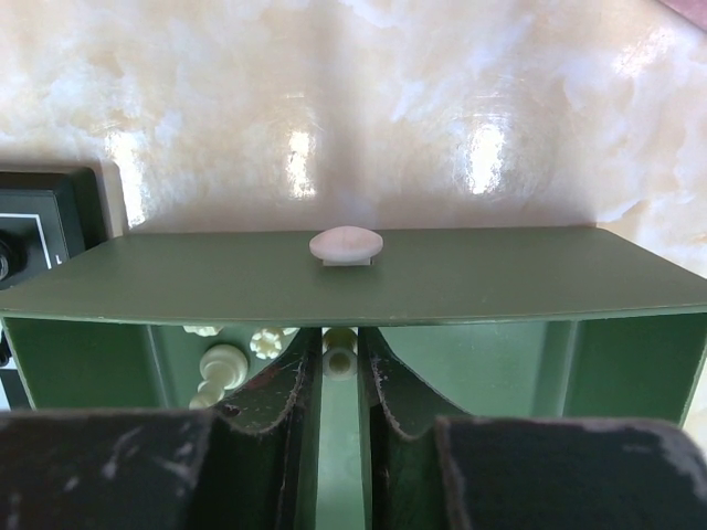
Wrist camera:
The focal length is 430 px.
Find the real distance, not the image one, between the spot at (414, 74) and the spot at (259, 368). about 130 millimeters
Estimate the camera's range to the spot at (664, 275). about 112 millimeters
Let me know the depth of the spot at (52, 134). about 154 millimeters
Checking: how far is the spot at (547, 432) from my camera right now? about 33 millimeters
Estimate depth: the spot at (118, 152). about 155 millimeters
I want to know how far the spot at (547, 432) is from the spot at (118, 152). about 167 millimeters
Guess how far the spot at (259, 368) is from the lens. about 185 millimeters
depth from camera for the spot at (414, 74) about 143 millimeters
